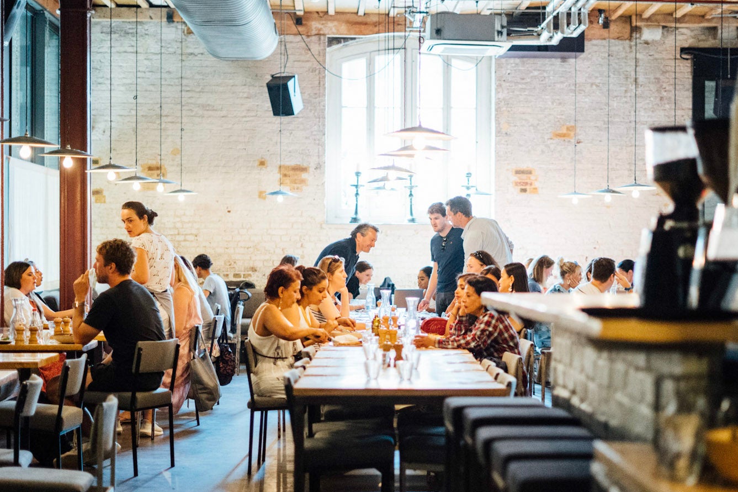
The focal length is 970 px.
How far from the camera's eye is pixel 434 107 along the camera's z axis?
13.6 meters

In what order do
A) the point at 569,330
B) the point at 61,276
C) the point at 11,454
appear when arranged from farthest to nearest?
the point at 61,276
the point at 11,454
the point at 569,330

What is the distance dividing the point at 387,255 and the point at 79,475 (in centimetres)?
956

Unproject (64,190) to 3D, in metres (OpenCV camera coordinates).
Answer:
(-3.24, -0.59, 10.49)

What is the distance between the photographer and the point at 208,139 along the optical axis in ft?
43.4

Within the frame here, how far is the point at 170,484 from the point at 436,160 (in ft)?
28.1

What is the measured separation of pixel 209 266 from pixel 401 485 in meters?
6.25

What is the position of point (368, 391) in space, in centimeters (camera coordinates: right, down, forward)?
(0, 61, 405)

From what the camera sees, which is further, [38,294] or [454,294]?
[38,294]

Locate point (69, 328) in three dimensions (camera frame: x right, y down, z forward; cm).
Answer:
(-222, 61, 727)

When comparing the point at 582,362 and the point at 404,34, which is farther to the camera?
the point at 404,34

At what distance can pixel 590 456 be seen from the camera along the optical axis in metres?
2.31

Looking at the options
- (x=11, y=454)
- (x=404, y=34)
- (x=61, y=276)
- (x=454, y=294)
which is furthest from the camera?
(x=404, y=34)

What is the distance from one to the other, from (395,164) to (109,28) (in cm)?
432

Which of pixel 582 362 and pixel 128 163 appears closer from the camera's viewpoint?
pixel 582 362

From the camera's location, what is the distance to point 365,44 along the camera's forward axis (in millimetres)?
13347

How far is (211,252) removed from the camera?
1312 centimetres

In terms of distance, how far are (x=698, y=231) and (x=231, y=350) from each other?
7924 mm

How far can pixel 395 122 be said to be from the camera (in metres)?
13.6

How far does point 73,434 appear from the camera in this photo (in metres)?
6.72

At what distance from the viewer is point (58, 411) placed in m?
5.18

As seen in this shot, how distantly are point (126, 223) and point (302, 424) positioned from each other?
374 centimetres

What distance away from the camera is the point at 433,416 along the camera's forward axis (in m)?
5.09
